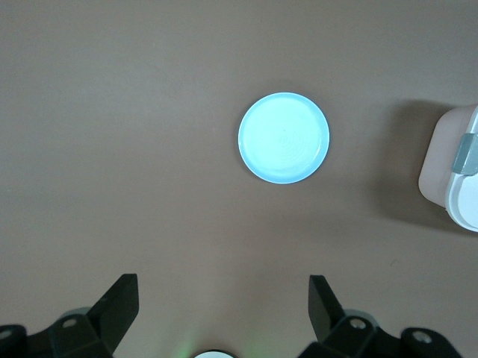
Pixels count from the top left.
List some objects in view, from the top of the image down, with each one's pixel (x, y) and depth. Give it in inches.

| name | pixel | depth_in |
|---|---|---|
| light blue round lid | [284, 137] | 23.8 |
| white plastic container | [448, 178] | 19.5 |

